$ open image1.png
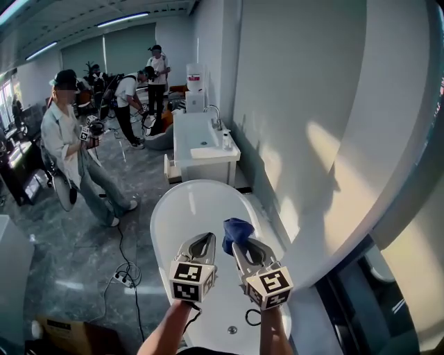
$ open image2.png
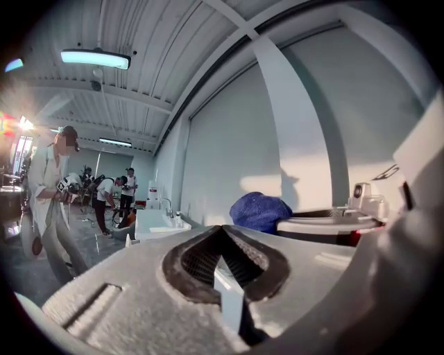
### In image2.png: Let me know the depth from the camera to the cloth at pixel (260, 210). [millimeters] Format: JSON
{"estimate_mm": 131}

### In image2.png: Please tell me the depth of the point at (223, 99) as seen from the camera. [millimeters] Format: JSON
{"estimate_mm": 1142}

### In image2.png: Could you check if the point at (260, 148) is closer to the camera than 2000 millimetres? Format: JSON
{"estimate": true}

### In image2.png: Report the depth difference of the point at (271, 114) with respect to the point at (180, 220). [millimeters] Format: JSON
{"estimate_mm": -385}

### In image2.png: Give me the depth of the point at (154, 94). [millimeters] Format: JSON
{"estimate_mm": 1475}

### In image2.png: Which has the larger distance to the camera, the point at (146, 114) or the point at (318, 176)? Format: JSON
{"estimate": "point at (146, 114)"}

